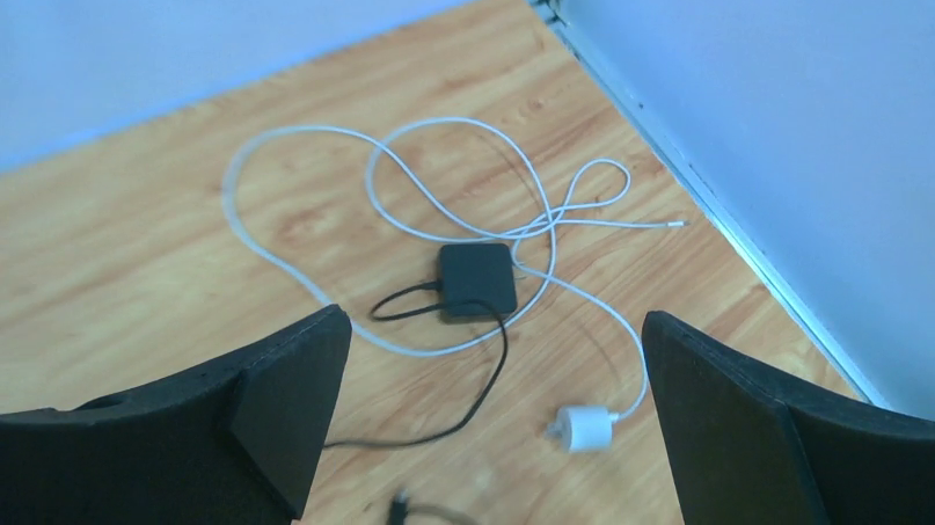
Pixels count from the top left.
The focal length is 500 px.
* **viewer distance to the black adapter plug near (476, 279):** 0.42 m
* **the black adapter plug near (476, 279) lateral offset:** 0.02 m left
